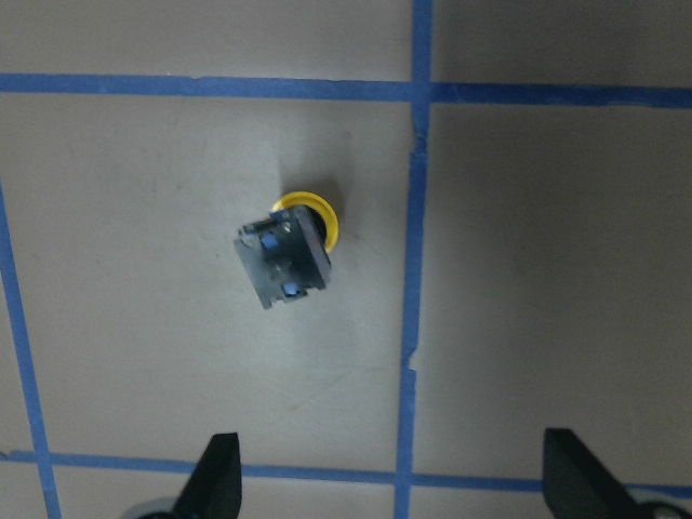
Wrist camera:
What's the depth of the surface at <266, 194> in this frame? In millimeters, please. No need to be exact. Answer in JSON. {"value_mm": 279}
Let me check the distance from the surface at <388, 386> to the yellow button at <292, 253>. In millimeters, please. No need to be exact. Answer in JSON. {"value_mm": 137}
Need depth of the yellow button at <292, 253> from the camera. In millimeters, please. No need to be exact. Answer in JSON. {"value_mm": 212}
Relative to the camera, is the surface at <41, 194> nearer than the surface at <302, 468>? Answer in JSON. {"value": true}
